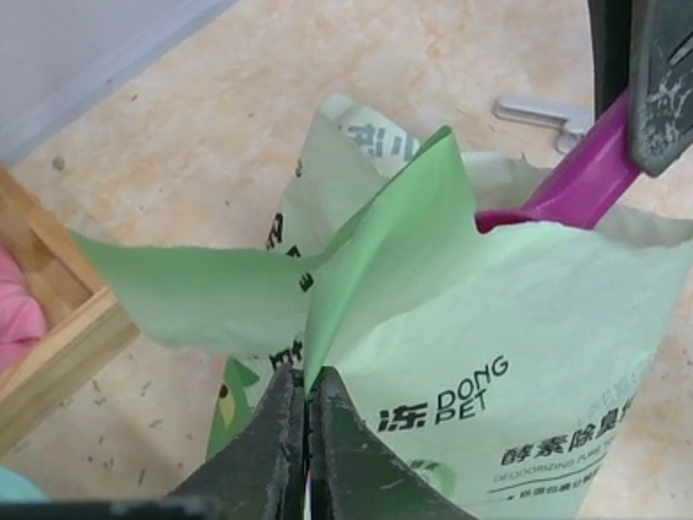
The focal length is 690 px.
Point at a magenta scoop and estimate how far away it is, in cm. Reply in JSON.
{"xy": [586, 184], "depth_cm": 23.8}
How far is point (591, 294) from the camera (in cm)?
21.7
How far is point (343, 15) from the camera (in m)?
0.620
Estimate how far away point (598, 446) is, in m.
0.243
